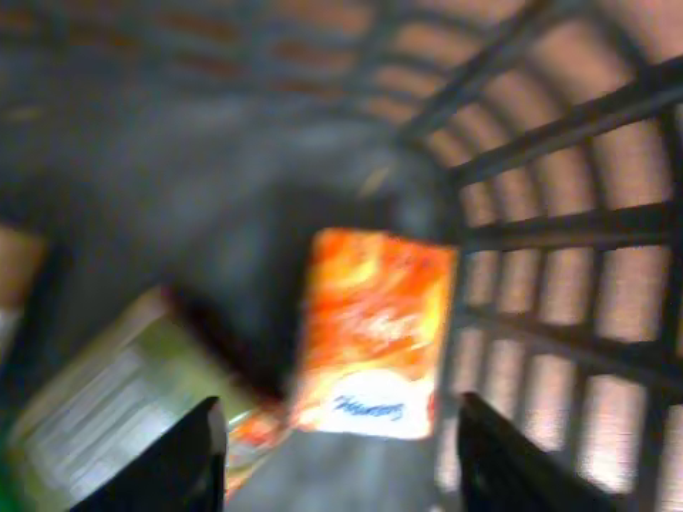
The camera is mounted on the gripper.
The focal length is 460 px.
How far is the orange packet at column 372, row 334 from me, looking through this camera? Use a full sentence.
In camera coordinates, the orange packet at column 372, row 334 has a depth of 17.1 cm.
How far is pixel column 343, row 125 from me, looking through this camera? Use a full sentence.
In camera coordinates, pixel column 343, row 125 has a depth of 18.8 cm.
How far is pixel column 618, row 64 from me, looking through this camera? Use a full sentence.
In camera coordinates, pixel column 618, row 64 has a depth of 10.2 cm.
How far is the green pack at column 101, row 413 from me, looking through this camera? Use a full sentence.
In camera coordinates, the green pack at column 101, row 413 has a depth of 12.1 cm.
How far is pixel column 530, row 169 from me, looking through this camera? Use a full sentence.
In camera coordinates, pixel column 530, row 169 has a depth of 14.6 cm.
